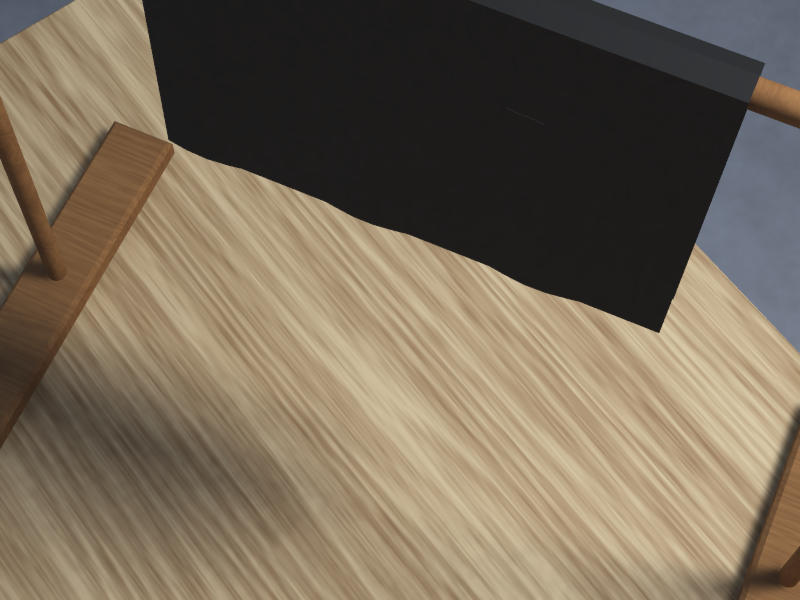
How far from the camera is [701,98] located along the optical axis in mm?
385

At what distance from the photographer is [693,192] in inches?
16.50

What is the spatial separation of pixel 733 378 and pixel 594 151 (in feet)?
0.974

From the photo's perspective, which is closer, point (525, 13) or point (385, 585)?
point (525, 13)

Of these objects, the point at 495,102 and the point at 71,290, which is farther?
the point at 71,290

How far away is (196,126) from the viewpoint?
50.0 centimetres

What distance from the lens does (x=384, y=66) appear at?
42.9 cm

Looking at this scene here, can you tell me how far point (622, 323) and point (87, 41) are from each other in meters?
0.289

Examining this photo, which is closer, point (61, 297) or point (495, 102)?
point (495, 102)

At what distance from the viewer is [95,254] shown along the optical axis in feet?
2.301

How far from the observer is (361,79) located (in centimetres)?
43.9

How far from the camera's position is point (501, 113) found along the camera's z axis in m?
0.426

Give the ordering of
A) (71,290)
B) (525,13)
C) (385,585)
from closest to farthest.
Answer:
(525,13) → (385,585) → (71,290)

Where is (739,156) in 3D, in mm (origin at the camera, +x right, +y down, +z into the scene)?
(354, -149, 1659)

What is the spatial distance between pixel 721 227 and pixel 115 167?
1010 mm

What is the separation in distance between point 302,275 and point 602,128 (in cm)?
31.7

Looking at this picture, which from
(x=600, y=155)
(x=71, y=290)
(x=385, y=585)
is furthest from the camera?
(x=71, y=290)

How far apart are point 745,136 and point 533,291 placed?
1.020m

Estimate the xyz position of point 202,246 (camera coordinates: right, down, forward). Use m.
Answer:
(-0.089, -0.024, 0.718)

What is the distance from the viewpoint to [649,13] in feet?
5.696

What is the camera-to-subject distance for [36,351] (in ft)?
2.234

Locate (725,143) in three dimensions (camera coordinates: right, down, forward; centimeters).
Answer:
(8.1, -3.9, 39.6)

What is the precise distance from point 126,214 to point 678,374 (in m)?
0.254
